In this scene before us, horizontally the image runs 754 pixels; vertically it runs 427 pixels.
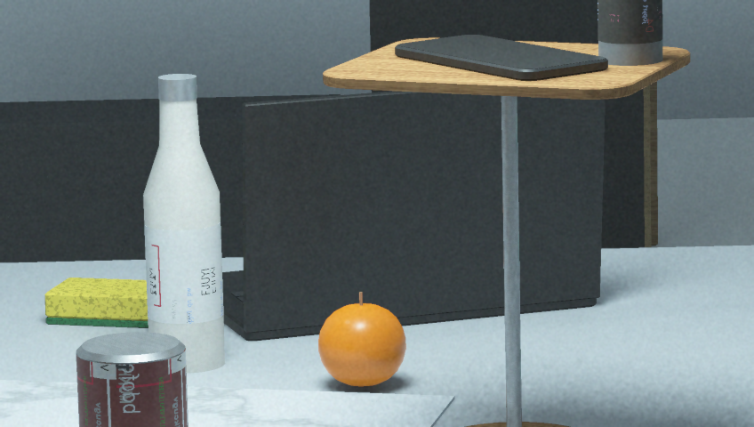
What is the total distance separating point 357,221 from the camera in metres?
2.745

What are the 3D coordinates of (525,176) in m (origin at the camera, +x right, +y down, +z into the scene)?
(0.122, -0.030, 2.782)

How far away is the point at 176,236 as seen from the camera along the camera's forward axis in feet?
8.618

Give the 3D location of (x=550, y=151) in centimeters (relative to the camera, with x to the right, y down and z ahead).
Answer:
(14.4, -5.1, 278.4)

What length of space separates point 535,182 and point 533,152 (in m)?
0.026

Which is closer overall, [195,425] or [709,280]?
[195,425]

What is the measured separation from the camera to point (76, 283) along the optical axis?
9.342 ft

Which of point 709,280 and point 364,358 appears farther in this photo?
point 709,280

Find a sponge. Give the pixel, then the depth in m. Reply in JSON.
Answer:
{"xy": [98, 302], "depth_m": 2.805}

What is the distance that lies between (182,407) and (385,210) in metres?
0.515

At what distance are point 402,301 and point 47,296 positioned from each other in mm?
298

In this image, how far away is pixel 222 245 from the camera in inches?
175.32

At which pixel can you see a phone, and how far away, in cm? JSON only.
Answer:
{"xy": [501, 57], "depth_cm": 230.6}

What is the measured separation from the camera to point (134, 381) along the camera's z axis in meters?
2.245

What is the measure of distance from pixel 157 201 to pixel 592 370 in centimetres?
36.4

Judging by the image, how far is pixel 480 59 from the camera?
7.548ft

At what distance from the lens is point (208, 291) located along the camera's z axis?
2.643m

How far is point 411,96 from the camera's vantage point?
8.956ft

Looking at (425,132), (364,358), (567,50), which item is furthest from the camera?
(425,132)
